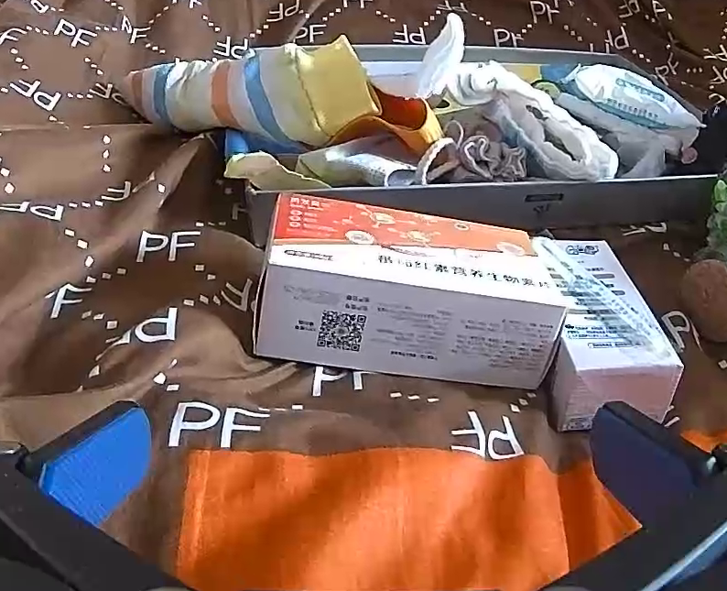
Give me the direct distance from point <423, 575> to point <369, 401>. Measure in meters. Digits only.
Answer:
0.092
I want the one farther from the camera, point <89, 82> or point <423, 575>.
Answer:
point <89, 82>
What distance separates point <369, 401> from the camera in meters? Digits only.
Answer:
0.271
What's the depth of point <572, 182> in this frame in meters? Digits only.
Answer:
0.376
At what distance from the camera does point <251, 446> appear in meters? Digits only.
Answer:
0.220
